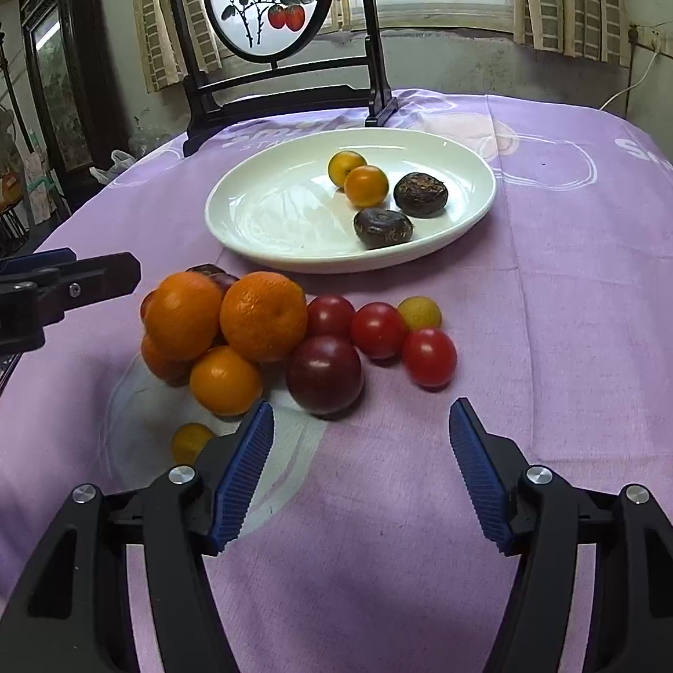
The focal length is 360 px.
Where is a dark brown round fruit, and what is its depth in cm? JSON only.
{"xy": [323, 370], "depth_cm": 16.0}
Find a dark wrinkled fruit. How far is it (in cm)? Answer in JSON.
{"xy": [419, 195], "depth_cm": 27.0}
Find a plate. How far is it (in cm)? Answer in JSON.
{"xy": [278, 211], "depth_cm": 31.4}
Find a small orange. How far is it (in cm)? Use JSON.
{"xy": [226, 384], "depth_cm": 16.6}
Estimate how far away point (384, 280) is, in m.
0.241
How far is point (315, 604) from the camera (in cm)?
11.1
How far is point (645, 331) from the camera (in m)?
0.176
